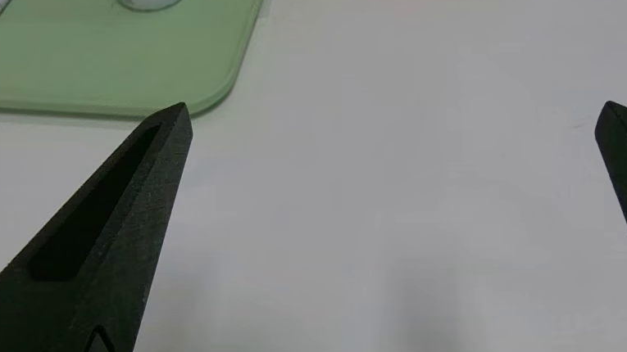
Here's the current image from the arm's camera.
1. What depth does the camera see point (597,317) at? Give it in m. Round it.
0.22 m.
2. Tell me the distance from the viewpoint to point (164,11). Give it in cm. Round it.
37 cm.
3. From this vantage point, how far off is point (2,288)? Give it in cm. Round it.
7 cm.
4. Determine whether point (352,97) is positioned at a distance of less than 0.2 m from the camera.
No.
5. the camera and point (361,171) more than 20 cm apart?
Yes.
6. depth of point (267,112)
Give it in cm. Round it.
31 cm.
